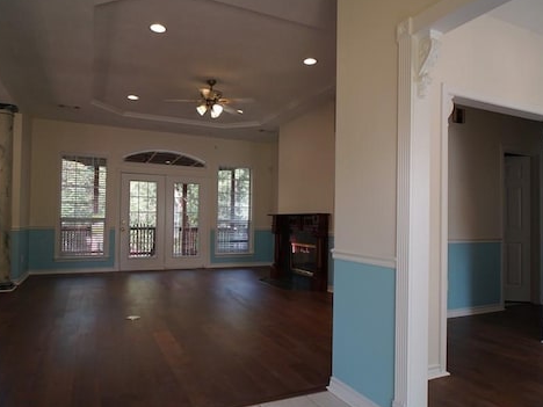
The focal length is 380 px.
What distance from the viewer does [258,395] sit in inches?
93.5

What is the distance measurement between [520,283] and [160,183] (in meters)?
6.54

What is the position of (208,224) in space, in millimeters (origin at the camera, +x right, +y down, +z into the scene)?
(-1416, 471, 8328)

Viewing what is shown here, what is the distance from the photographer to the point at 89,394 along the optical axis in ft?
7.69

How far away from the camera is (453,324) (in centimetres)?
410

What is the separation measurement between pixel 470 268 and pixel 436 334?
6.70 ft

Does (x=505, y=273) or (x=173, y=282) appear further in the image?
(x=173, y=282)

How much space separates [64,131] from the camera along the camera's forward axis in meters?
7.03

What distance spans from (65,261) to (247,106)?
14.9ft

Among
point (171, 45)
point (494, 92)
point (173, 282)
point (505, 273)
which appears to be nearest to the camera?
point (494, 92)

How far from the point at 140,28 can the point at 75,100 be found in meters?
2.70

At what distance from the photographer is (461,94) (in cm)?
288

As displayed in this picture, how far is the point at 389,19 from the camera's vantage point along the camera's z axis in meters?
2.19

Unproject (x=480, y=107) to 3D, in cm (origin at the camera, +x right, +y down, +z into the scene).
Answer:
(167, -77, 308)

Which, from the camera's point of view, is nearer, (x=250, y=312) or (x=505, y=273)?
(x=250, y=312)

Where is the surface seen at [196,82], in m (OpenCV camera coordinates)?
(-1.04, -1.66, 5.20)

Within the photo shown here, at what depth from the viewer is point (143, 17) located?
3.45 metres

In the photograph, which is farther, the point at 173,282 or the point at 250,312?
the point at 173,282

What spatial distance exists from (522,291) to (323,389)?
4.17 m

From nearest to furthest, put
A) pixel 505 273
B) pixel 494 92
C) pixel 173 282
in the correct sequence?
pixel 494 92
pixel 505 273
pixel 173 282

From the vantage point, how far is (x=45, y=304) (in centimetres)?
469

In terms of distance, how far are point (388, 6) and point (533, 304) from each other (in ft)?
15.6

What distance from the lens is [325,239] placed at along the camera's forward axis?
19.0 feet
